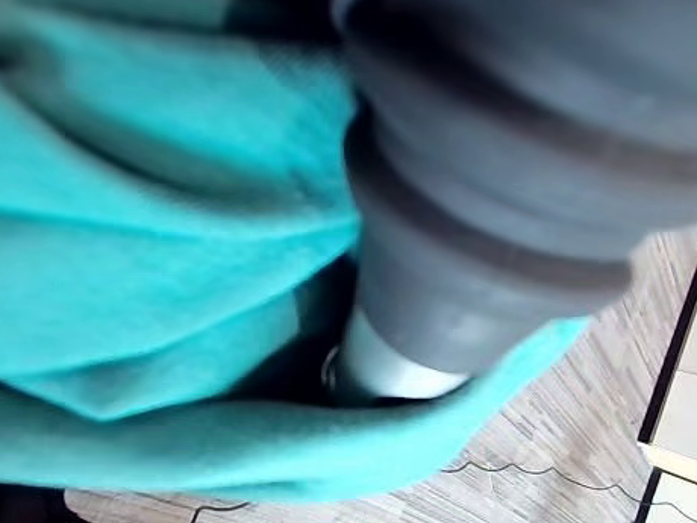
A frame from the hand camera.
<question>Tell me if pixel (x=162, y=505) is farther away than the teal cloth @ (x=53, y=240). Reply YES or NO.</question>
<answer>YES</answer>
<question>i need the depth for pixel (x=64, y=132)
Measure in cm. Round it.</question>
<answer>It's 7 cm away.</answer>
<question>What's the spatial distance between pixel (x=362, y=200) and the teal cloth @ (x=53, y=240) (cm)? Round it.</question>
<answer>The distance is about 5 cm.</answer>
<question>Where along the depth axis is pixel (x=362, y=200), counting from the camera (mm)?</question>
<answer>66 mm or so.</answer>
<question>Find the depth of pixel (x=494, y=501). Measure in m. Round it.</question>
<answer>It's about 1.35 m away.</answer>
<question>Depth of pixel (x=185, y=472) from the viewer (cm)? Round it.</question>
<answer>Roughly 8 cm.</answer>
